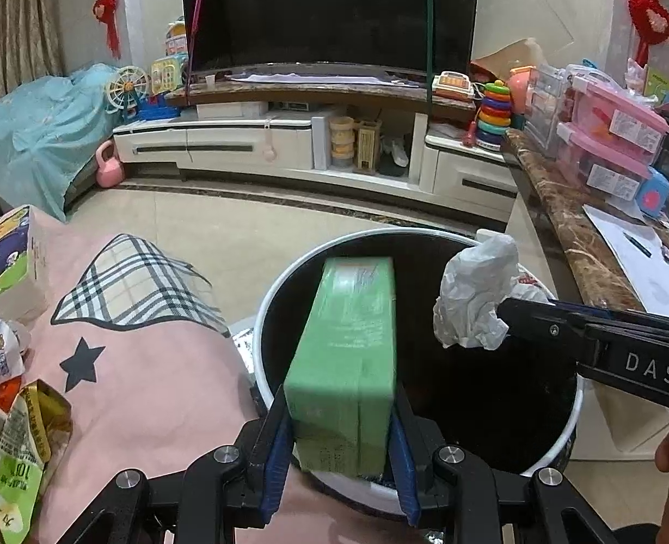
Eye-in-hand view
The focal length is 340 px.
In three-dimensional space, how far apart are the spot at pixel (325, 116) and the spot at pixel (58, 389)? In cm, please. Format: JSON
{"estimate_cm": 116.8}
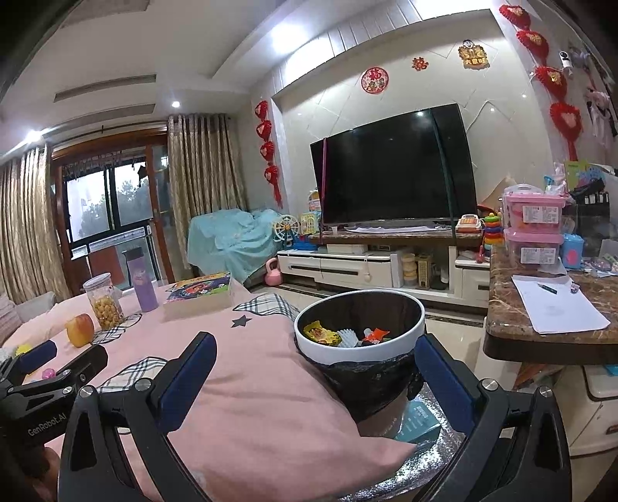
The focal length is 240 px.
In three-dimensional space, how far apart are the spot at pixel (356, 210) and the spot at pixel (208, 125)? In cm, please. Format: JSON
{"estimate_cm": 232.7}
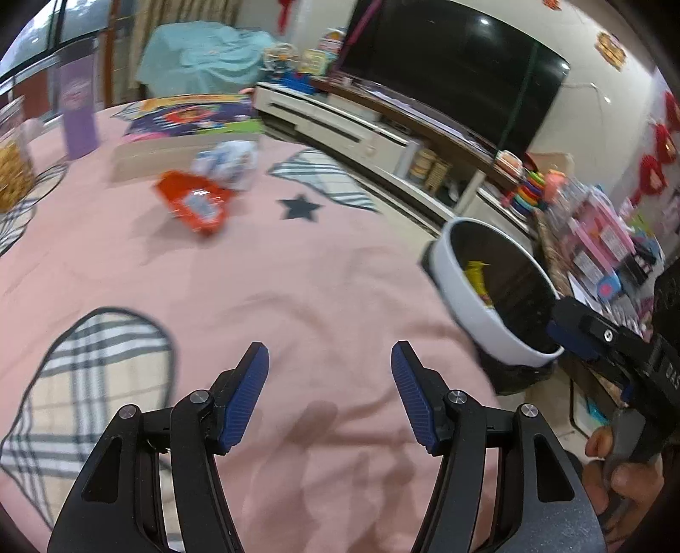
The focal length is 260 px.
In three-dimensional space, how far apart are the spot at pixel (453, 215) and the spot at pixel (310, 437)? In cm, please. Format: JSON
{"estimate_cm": 127.7}
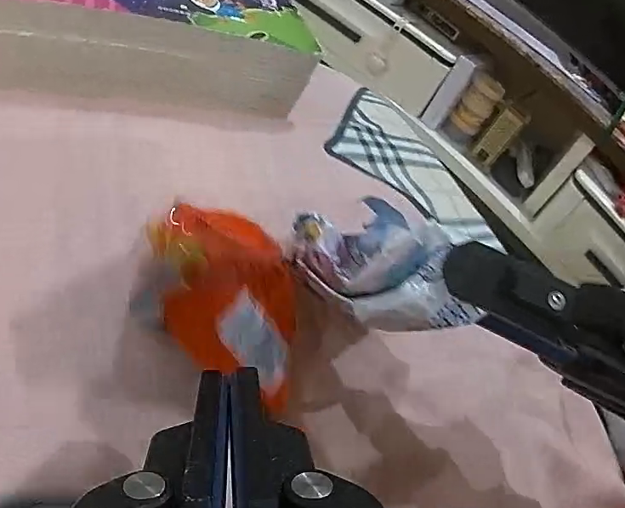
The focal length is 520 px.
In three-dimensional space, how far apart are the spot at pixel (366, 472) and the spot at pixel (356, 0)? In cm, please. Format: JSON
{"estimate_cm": 133.9}
